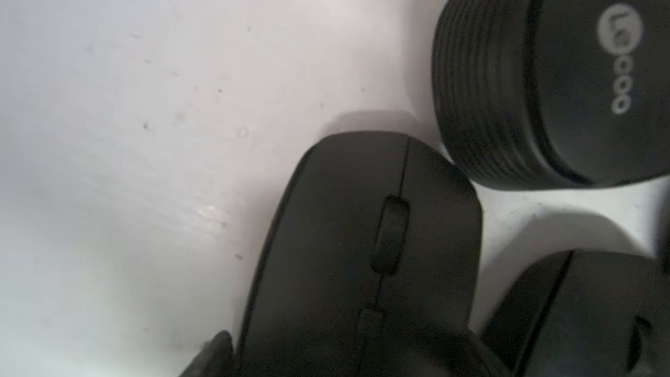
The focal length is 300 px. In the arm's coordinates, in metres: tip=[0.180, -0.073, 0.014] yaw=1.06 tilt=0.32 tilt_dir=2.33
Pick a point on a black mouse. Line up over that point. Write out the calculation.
Black mouse: pixel (588, 330)
Where the gripper would land: (340, 332)
Error right in the image ≈ 0.067 m
Error up in the image ≈ 0.011 m
Image right, in the arm's axes = (cos(yaw), sin(yaw)) = (cos(1.06), sin(1.06)) = (0.489, 0.872)
Image up, in the arm's axes = (-sin(yaw), cos(yaw)) = (-0.872, 0.489)
Move = error right × image right + error up × image up = 0.067 × (0.489, 0.872) + 0.011 × (-0.872, 0.489) = (0.023, 0.064) m
Goal = tip + move = (0.180, -0.073) + (0.023, 0.064) = (0.203, -0.009) m
Distance to move = √(0.023² + 0.064²) = 0.068 m
Lined up before the move (within 0.02 m)? 0.068 ≥ 0.02, so no
